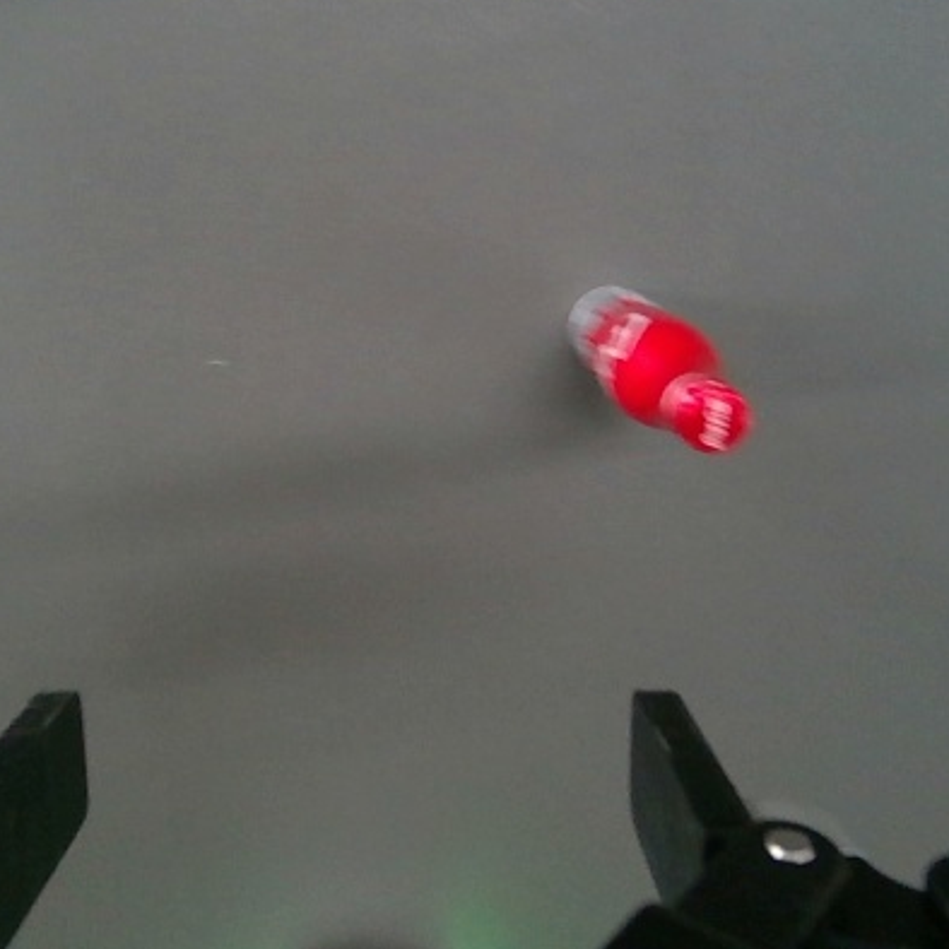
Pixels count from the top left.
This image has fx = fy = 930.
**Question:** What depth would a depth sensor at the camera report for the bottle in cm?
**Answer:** 41.5

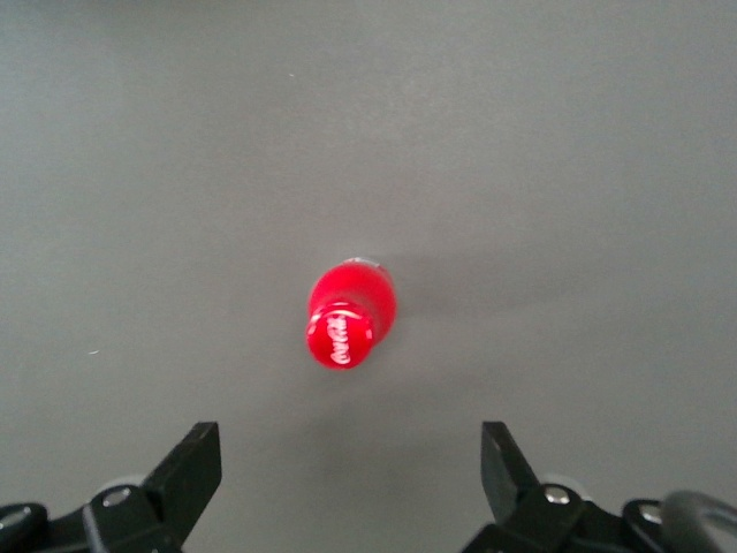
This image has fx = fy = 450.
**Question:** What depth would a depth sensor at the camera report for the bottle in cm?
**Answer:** 18.3

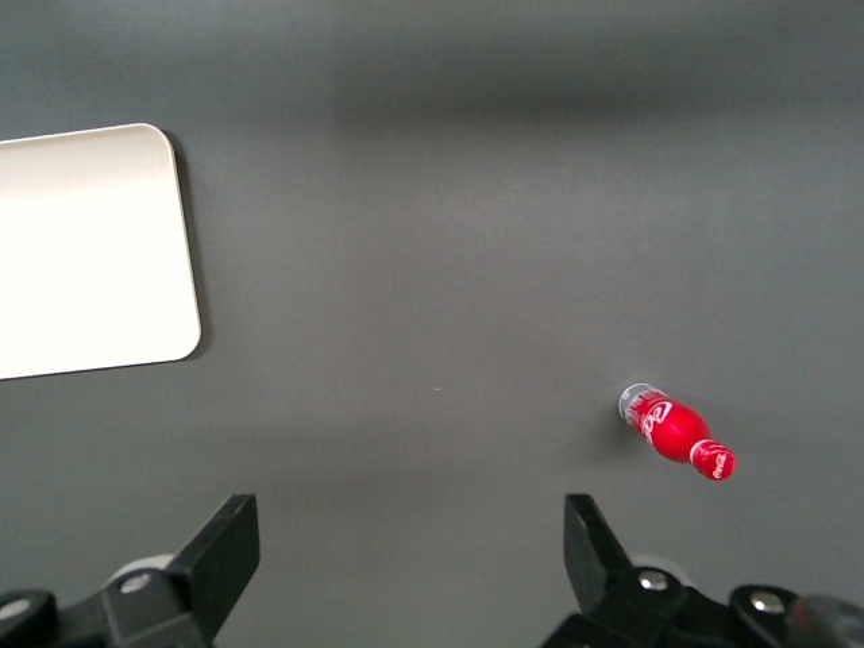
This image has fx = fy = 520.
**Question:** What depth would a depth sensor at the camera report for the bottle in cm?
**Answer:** 47.1

